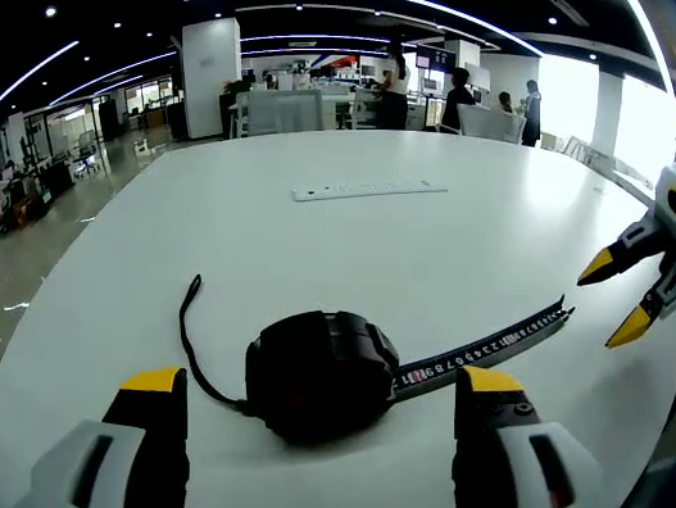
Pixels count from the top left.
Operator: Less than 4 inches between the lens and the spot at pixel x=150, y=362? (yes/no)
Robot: No.
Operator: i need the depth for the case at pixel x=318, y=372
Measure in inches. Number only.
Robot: 4.4
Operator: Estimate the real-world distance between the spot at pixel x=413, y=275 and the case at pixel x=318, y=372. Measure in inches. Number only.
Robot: 7.9
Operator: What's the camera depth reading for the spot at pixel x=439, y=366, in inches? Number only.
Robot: 7.3
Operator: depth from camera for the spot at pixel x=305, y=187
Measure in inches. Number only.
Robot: 18.7
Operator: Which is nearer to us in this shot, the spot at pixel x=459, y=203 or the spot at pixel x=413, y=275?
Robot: spot at pixel x=413, y=275
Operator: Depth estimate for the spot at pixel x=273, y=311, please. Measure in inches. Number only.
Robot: 9.5
